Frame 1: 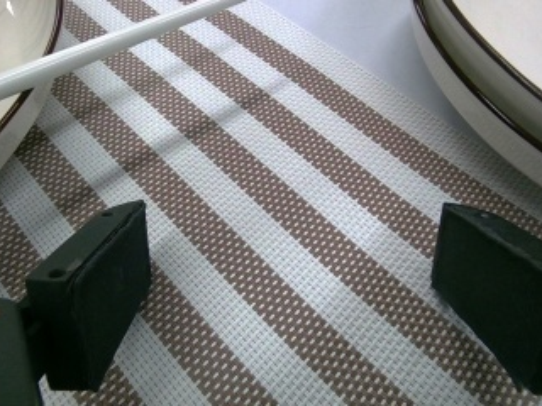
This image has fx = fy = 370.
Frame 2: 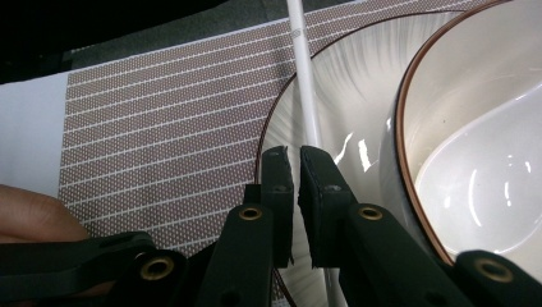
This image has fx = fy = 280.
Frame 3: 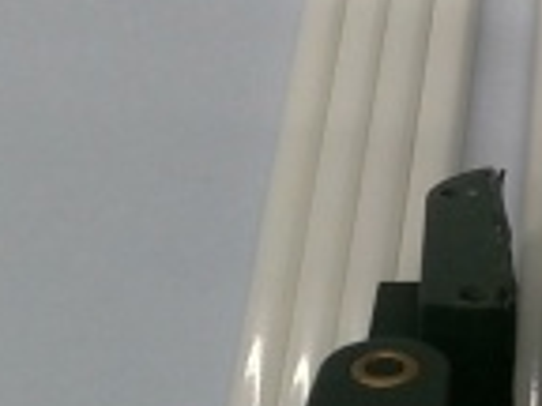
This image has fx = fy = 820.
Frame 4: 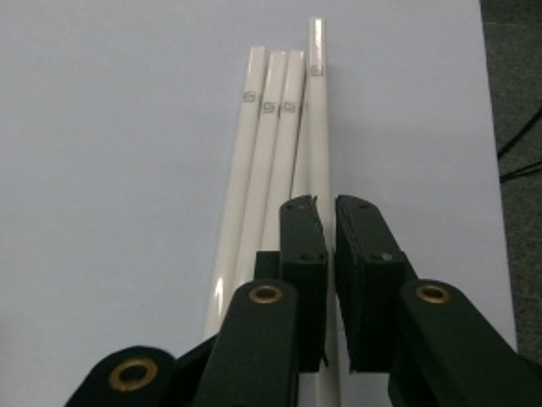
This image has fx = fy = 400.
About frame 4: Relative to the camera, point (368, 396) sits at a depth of 9.3 centimetres.
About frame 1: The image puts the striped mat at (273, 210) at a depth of 11.1 centimetres.
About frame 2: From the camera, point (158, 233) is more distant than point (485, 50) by 4.5 centimetres.
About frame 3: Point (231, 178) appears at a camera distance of 13.3 centimetres.
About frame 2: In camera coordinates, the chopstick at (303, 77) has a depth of 12.3 centimetres.
